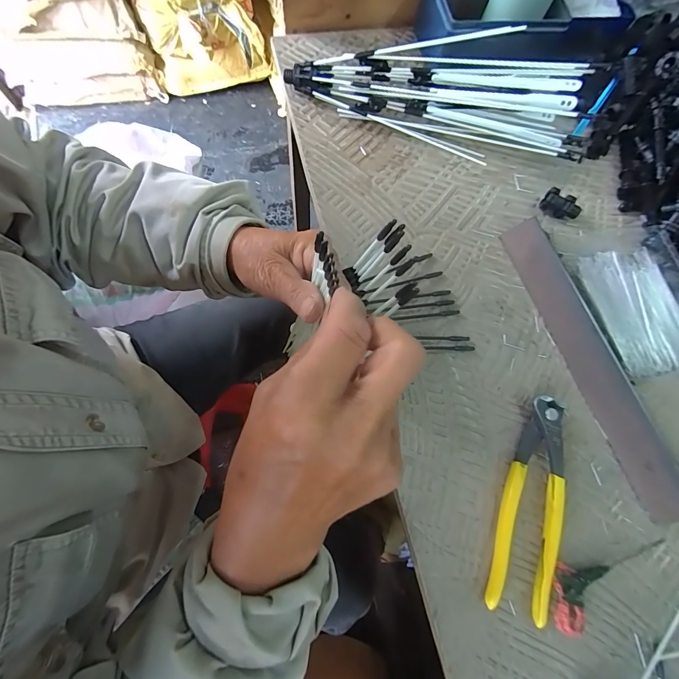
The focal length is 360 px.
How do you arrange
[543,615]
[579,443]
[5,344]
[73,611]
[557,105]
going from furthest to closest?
[557,105] → [579,443] → [543,615] → [73,611] → [5,344]

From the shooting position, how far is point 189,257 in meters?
0.261

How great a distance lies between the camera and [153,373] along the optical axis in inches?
16.69

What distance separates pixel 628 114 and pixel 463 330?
355mm

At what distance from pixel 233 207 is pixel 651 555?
0.435 m

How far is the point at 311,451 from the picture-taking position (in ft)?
0.426

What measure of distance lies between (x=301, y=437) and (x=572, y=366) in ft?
1.008

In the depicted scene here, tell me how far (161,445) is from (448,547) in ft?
0.954

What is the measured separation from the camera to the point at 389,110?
381 mm

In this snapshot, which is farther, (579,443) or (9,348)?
(579,443)

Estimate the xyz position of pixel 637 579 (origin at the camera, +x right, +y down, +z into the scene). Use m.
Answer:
(0.238, 0.191, 0.285)

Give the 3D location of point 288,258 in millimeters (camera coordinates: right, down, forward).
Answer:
(-34, -54, 240)

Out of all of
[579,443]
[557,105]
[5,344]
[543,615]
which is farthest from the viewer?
[557,105]

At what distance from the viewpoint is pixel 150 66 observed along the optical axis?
1318 millimetres

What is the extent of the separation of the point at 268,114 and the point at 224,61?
0.741 ft

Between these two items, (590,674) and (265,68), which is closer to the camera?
(590,674)

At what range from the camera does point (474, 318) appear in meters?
0.336

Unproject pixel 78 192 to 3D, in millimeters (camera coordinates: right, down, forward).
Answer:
(-200, -112, 274)

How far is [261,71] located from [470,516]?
5.631 feet

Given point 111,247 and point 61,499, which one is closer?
point 61,499

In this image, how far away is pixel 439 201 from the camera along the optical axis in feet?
1.227

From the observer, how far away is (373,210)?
360 millimetres

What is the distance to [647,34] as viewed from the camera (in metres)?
0.423
